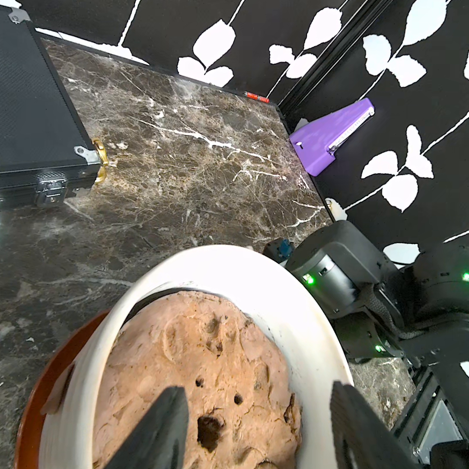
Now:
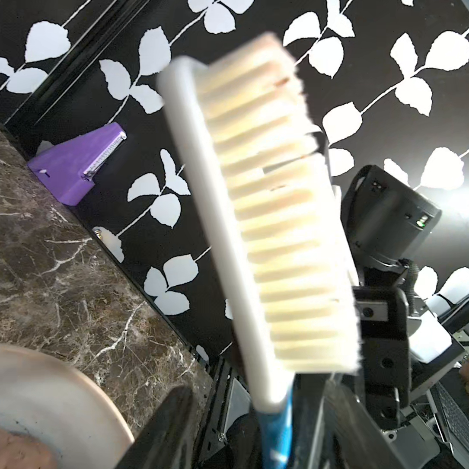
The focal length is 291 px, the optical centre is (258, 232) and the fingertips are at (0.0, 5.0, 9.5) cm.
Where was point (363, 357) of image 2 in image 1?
out of view
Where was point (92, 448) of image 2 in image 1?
[317, 380]
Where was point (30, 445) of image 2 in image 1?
[275, 350]
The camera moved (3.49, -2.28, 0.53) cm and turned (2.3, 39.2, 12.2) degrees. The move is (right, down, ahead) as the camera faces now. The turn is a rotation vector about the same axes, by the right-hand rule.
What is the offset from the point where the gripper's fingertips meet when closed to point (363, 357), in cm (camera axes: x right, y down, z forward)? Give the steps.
In image 1: out of view, so can't triangulate
Depth by eye ~ 15.4 cm
Right of the camera ~ 5.5 cm
Down from the camera ~ 6.2 cm
Offset = (right, down, depth) - fingertips = (5.5, 6.2, 15.4) - (0.0, 5.0, 9.5) = (5.5, 1.2, 5.9) cm
If I closed now, would that point be between the fingertips? no
